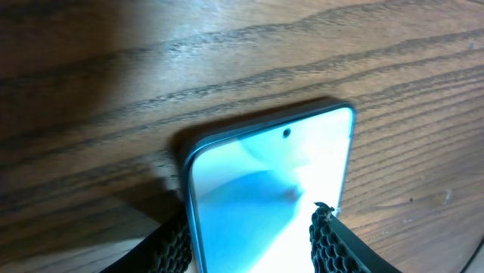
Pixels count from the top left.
Hey, is the phone at (265, 165) within 60 mm of your fingertips right now?
Answer: Yes.
